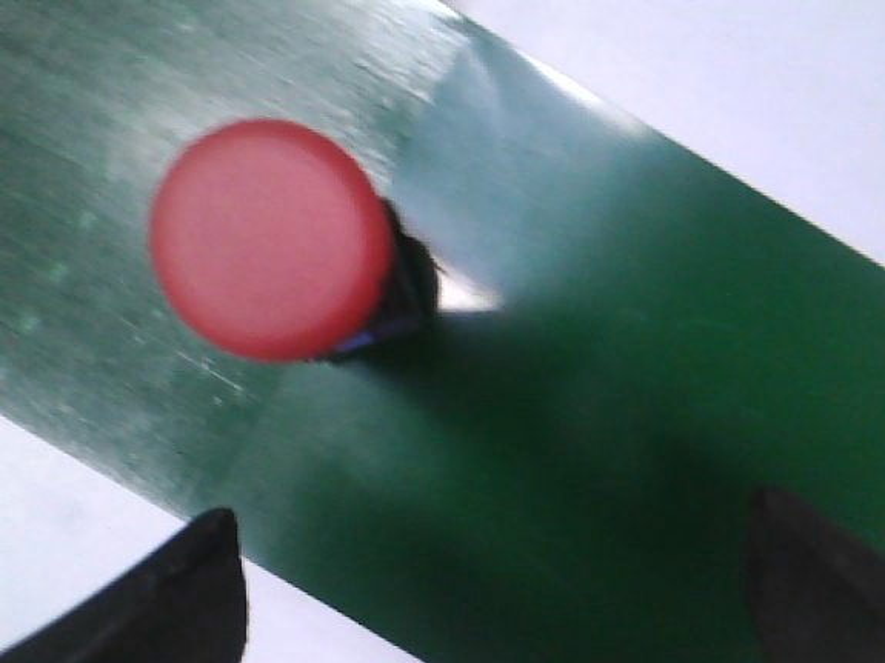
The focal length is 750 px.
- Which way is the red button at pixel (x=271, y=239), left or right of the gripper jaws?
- My answer: left.
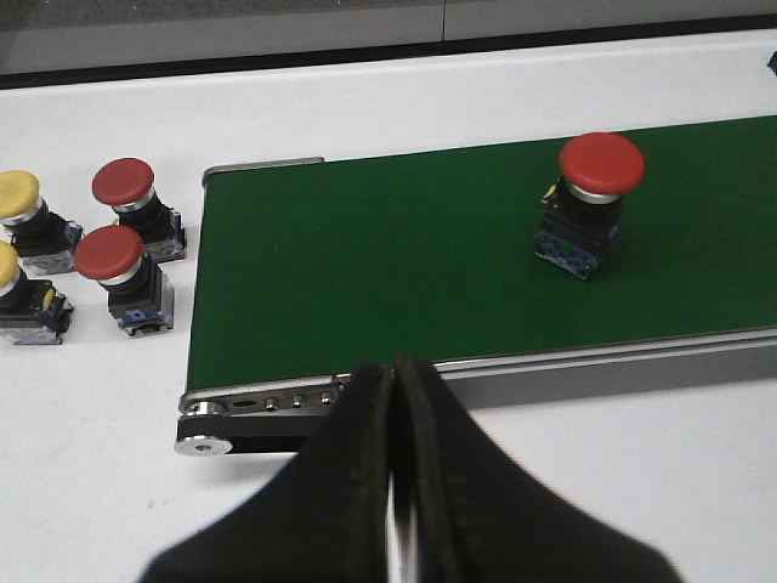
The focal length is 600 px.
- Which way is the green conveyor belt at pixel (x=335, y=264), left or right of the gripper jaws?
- My answer: left.
